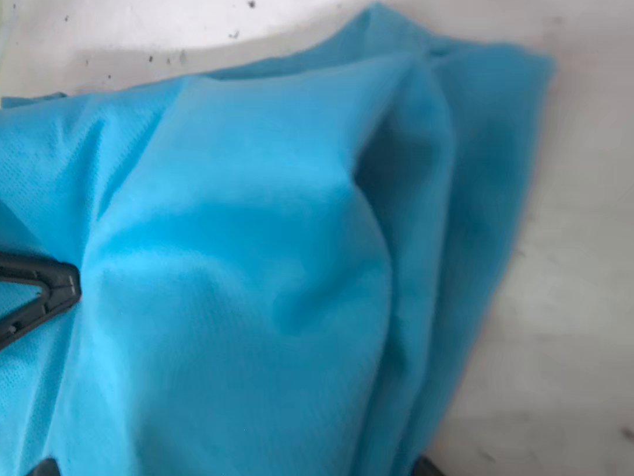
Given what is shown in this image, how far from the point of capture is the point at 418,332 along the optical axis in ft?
0.30

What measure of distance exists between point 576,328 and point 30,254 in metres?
0.18

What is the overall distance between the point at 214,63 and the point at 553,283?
11.2 cm

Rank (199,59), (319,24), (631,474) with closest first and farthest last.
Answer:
1. (631,474)
2. (319,24)
3. (199,59)

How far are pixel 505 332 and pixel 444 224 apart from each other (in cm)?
2.5

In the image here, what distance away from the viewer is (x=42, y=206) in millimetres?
133

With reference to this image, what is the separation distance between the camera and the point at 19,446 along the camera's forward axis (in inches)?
5.97

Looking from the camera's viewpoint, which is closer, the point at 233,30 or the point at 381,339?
the point at 381,339

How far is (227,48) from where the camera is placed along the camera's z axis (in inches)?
5.12

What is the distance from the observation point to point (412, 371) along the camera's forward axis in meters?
0.09

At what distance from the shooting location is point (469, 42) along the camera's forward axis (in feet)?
0.32

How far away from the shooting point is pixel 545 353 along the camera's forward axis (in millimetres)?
91

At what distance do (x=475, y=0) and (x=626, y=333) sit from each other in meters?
0.07

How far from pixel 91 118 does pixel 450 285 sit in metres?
0.12

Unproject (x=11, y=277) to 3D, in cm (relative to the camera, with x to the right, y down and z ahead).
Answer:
(-12.3, 1.5, 13.5)

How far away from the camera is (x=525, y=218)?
0.09 meters

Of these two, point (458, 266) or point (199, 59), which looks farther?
point (199, 59)

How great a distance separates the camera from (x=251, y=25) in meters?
0.13

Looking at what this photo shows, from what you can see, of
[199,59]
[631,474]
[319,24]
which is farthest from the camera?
[199,59]

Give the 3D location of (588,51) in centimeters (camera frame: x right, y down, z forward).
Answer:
(4.9, -3.3, 8.9)

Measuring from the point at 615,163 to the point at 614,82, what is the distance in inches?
0.55

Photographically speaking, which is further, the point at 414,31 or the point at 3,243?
the point at 3,243

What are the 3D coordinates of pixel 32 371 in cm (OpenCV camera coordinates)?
(-12.8, 5.6, 15.1)
